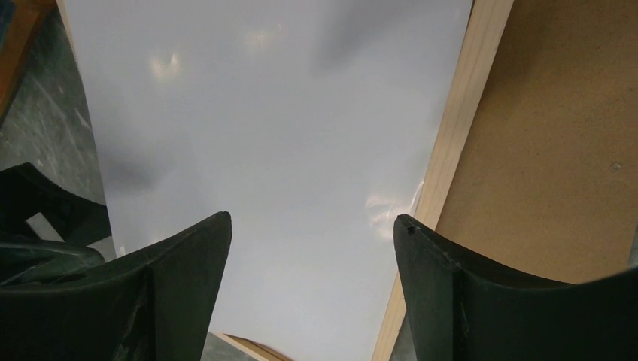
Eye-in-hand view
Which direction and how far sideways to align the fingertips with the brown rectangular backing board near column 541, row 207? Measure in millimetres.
135 mm to the right
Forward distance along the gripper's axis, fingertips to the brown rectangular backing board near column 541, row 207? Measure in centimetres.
3 cm
